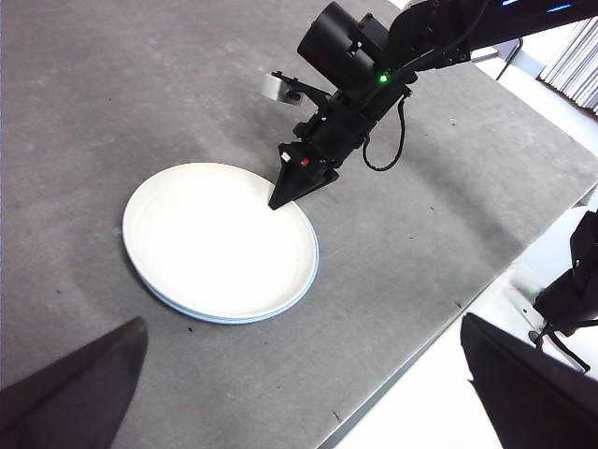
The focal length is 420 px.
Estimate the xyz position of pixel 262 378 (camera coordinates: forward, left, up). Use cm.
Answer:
(39.8, 4.1, -14.3)

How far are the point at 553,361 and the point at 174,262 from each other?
0.394 meters

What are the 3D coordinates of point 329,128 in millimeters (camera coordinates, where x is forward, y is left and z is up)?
(473, -26, 107)

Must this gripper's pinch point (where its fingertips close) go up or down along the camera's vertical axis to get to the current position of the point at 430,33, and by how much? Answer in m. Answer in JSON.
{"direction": "up", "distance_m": 0.204}

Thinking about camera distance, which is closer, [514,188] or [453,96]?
[514,188]

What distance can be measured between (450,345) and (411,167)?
0.303m

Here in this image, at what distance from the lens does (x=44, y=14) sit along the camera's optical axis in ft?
2.141

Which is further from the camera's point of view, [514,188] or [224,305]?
[514,188]

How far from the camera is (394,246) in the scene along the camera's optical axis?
0.558 m

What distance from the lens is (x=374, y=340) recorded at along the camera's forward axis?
1.507 feet

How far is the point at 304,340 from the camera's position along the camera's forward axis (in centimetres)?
43.6

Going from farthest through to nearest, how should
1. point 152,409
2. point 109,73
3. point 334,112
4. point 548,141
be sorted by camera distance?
1. point 548,141
2. point 109,73
3. point 334,112
4. point 152,409

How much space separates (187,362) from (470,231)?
0.437 meters

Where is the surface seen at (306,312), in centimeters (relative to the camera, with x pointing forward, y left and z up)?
(45.6, -0.1, -9.5)

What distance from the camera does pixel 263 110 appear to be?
66.3cm

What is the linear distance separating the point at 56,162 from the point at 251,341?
30.3 centimetres

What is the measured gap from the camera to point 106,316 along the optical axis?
15.41 inches

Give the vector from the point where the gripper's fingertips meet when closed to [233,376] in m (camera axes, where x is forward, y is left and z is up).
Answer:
(0.267, 0.068, -0.109)

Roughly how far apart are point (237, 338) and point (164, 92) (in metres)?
0.392

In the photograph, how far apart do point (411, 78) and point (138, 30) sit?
49.8cm

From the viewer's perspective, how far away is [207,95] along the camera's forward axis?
0.646 meters

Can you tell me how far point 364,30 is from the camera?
0.416 m

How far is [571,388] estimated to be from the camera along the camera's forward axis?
3.16 inches

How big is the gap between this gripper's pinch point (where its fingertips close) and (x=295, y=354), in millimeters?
316

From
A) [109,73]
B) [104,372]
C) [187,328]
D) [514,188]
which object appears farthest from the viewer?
[514,188]

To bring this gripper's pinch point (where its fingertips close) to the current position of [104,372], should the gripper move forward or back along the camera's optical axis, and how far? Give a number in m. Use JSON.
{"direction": "back", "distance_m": 0.024}
